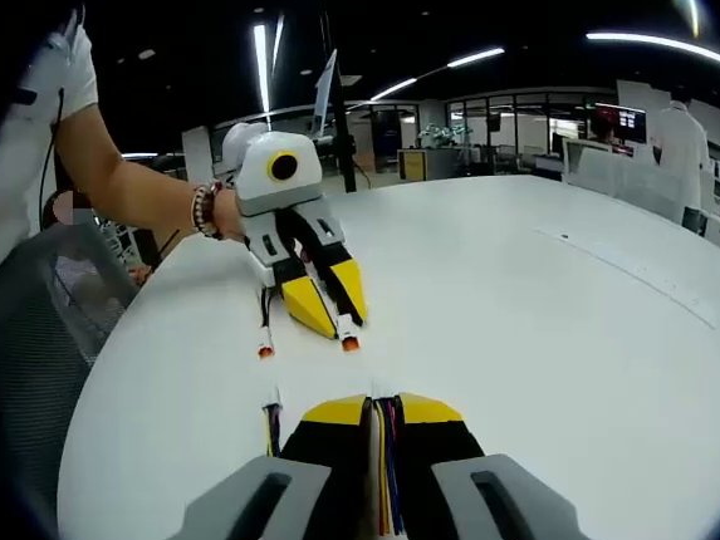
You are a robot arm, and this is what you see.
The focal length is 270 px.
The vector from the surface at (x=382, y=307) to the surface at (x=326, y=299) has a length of 2 inches.
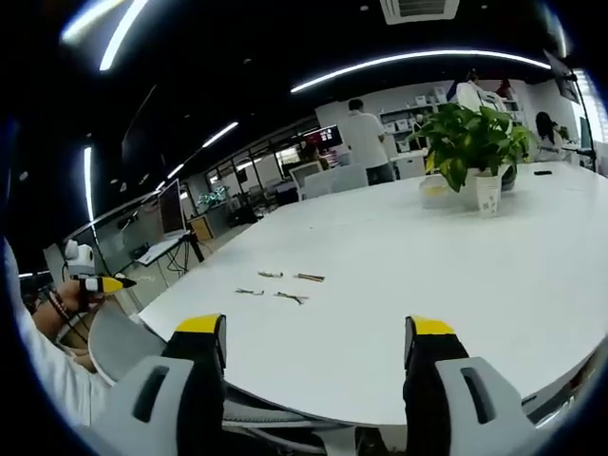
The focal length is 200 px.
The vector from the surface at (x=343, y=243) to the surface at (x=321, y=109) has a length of 232 inches.
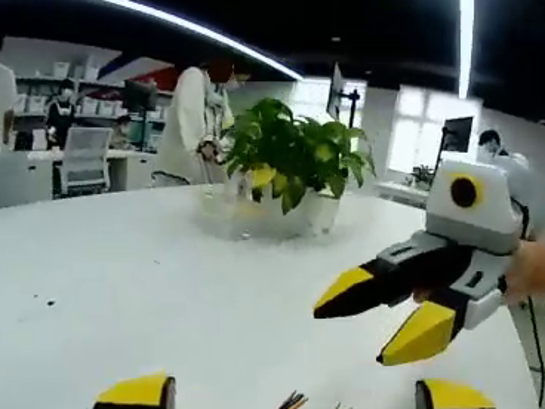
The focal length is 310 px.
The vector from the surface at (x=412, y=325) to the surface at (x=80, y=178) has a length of 117 inches.
